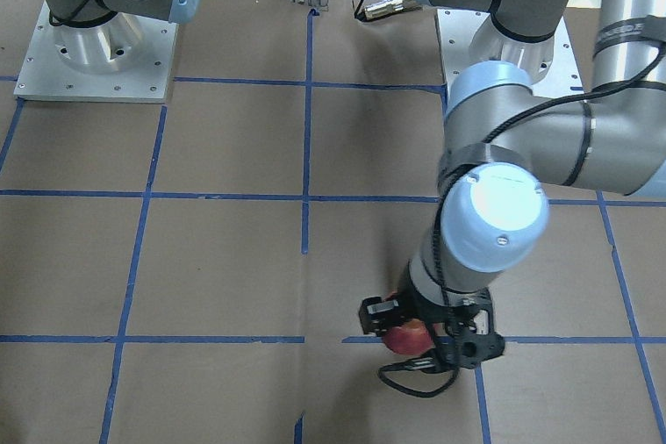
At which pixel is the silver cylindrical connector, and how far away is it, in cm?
(395, 3), 117.4 cm
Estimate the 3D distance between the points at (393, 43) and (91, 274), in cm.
67.3
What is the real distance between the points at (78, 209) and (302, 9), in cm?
56.4
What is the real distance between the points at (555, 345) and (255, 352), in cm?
42.3
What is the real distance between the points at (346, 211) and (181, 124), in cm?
32.6
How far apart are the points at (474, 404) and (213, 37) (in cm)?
80.5
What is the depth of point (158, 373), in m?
0.826
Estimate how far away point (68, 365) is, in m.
0.823
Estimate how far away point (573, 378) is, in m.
0.844
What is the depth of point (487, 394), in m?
0.828
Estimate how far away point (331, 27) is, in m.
1.166
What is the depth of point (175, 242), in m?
0.924
